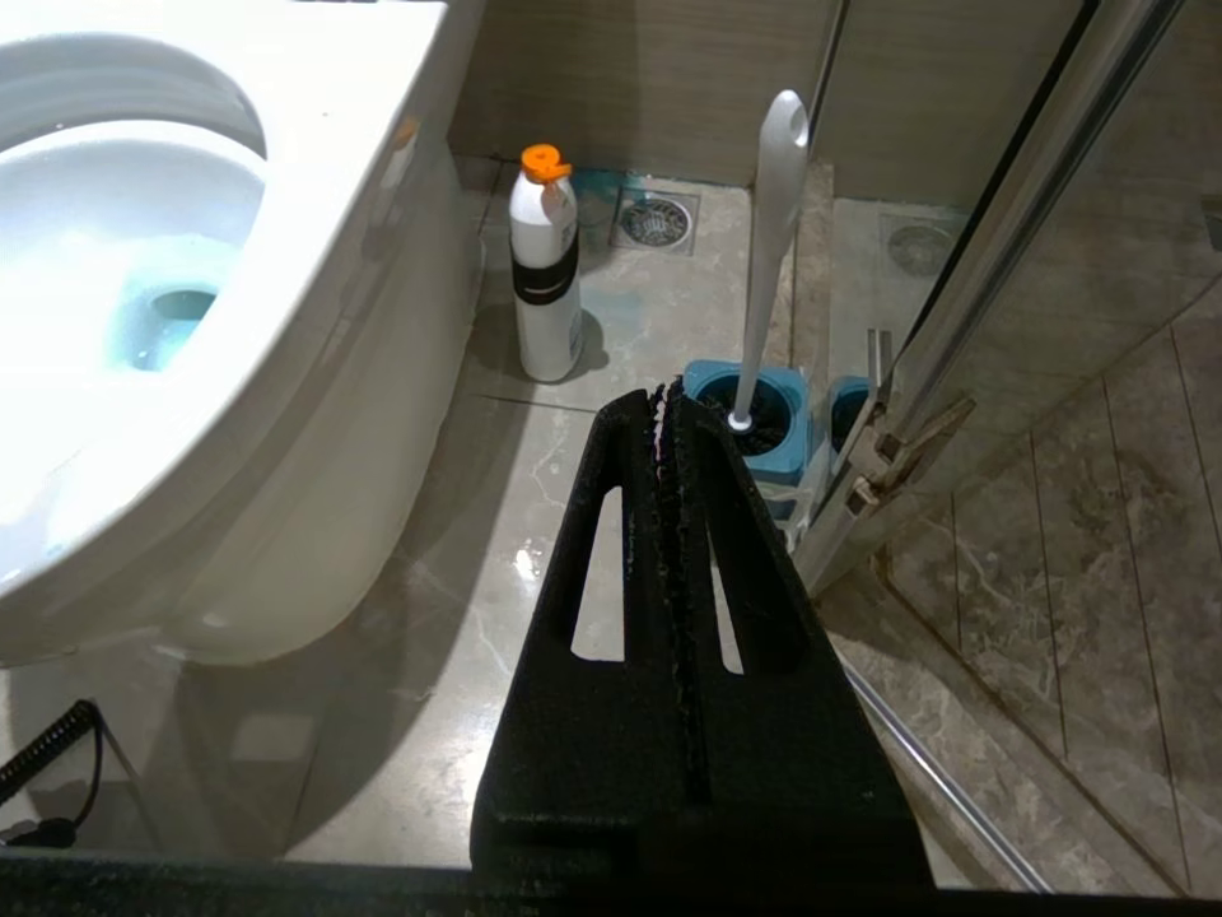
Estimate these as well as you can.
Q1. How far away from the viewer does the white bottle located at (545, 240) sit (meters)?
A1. 0.709 m.

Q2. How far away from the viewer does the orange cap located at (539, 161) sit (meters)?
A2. 0.670 m.

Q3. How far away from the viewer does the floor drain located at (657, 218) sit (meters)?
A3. 1.010 m.

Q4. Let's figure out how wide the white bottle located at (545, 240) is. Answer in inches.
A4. 2.3 in.

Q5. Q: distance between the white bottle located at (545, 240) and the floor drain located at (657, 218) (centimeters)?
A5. 34.3 cm.

